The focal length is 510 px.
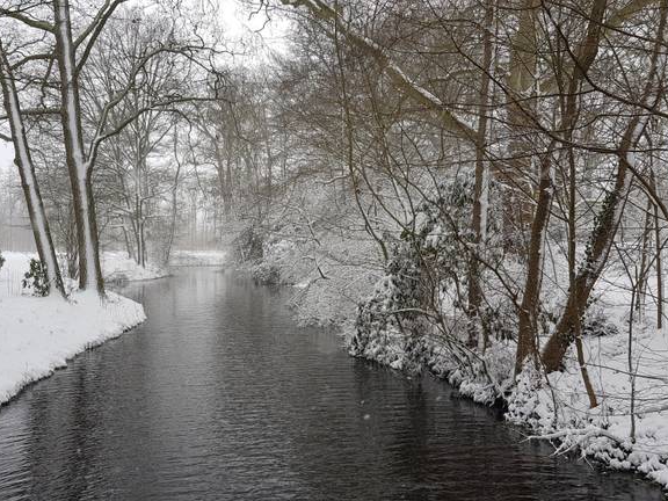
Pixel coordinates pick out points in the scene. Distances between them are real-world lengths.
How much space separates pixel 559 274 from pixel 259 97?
45.8ft

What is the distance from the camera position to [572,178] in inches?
209

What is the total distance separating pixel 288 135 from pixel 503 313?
14399mm

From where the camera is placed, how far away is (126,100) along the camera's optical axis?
2582 centimetres

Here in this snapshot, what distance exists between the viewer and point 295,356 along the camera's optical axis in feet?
34.4

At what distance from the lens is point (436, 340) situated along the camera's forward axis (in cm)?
878

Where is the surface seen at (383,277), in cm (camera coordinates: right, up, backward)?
(94, -53, -998)

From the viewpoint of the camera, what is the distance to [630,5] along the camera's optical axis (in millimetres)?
5579

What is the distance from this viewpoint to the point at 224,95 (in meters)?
14.9

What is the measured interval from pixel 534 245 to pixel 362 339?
4.45 metres

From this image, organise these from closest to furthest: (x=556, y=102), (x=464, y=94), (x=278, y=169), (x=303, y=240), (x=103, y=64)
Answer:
(x=556, y=102)
(x=464, y=94)
(x=303, y=240)
(x=103, y=64)
(x=278, y=169)

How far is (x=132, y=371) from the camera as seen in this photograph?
9055mm

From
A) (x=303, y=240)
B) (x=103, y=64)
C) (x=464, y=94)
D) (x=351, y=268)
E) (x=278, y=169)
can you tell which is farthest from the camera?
(x=278, y=169)

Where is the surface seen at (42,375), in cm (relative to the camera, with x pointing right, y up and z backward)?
(-508, -217, -844)

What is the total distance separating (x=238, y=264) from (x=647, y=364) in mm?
28336

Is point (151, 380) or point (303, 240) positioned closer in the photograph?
point (151, 380)

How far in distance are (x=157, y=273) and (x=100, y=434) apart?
26882 mm

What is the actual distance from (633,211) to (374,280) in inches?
215

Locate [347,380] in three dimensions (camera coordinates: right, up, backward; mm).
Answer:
(222, -2270, -8890)

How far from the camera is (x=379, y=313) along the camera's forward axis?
32.3 feet

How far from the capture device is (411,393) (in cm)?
835

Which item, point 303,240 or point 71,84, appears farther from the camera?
point 303,240

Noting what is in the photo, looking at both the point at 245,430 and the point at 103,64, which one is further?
the point at 103,64
